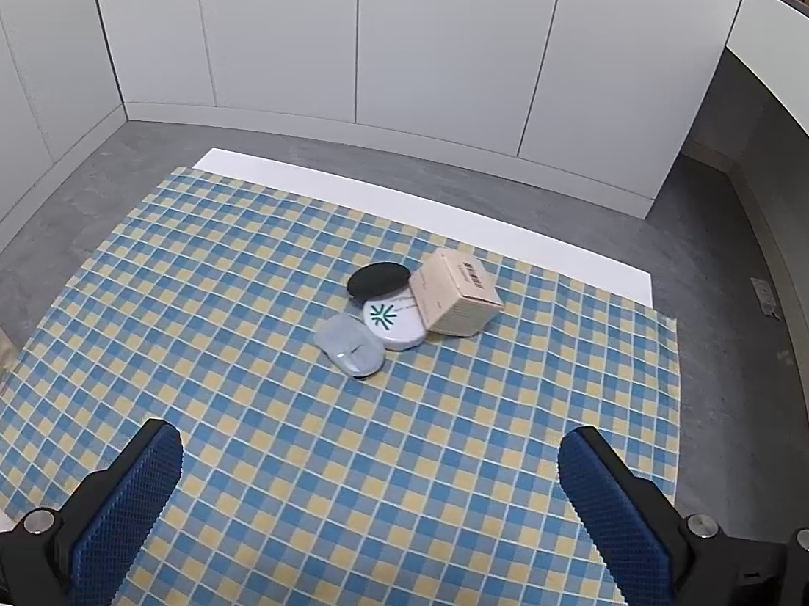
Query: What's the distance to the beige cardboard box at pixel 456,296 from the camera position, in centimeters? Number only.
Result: 32.4
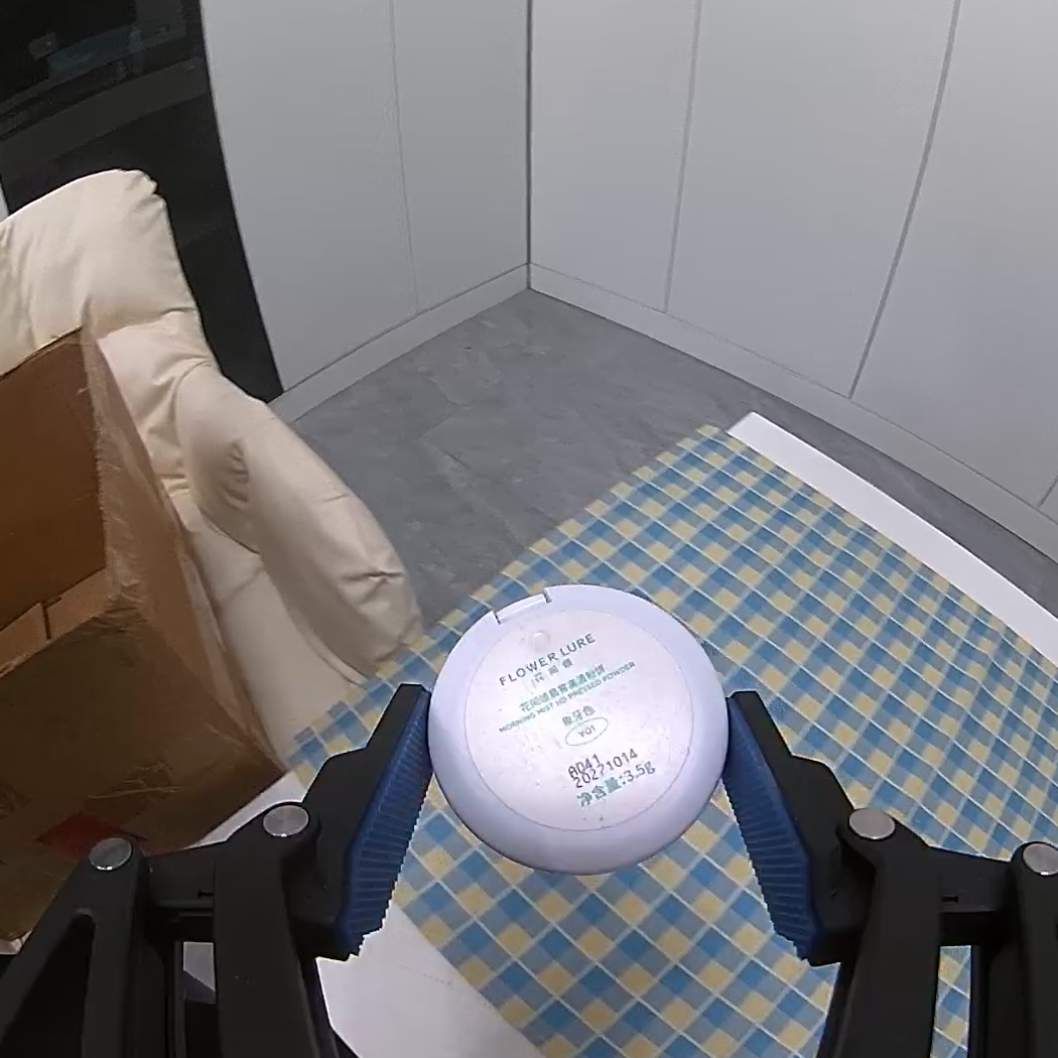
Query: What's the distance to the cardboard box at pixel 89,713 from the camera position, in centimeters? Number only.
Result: 20.2
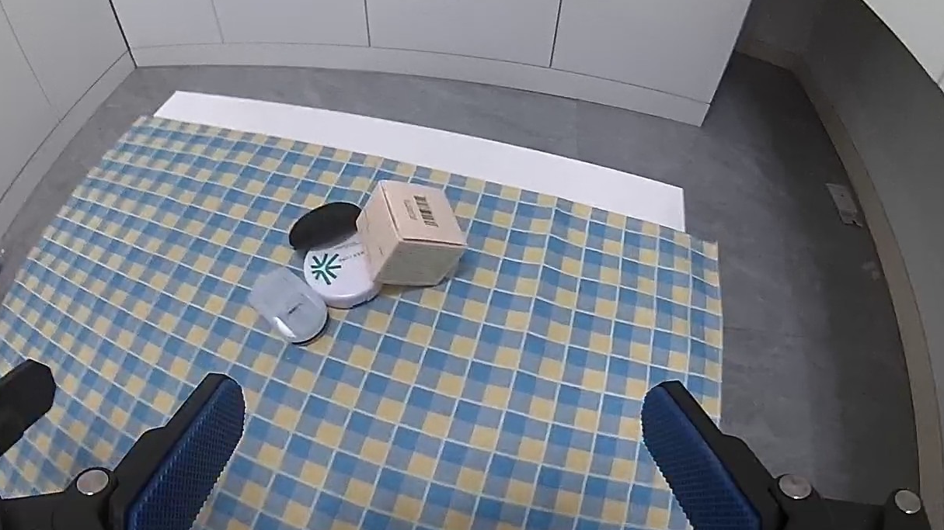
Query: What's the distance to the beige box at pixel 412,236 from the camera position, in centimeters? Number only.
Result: 27.9
